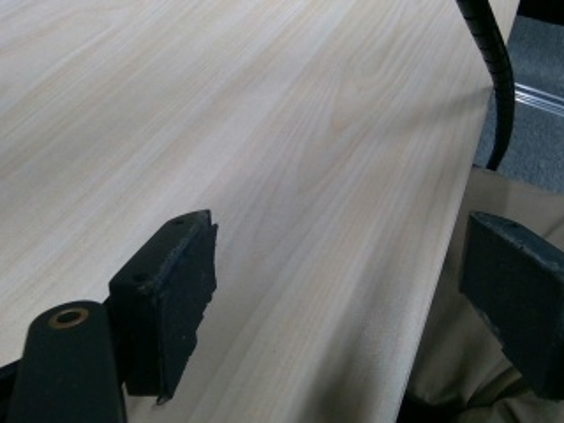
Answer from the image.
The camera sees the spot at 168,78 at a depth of 22 centimetres.
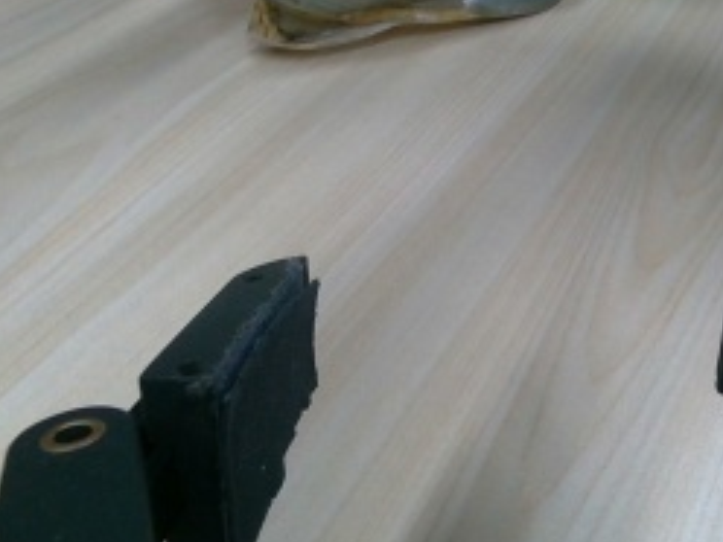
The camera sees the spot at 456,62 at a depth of 24 centimetres.
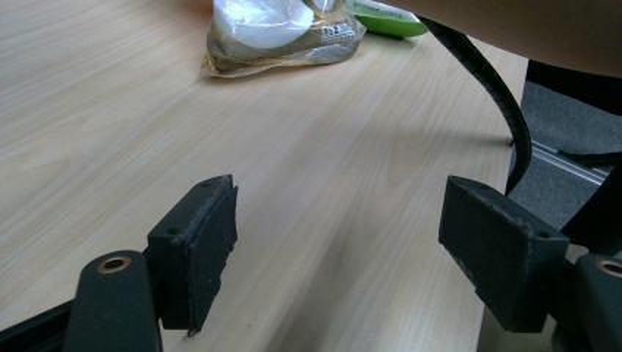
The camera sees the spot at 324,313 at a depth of 15 centimetres.
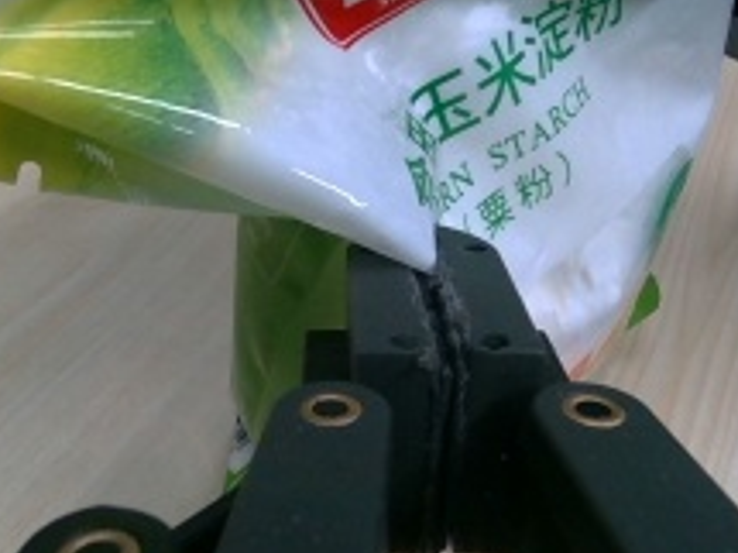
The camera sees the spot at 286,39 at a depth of 9 centimetres.
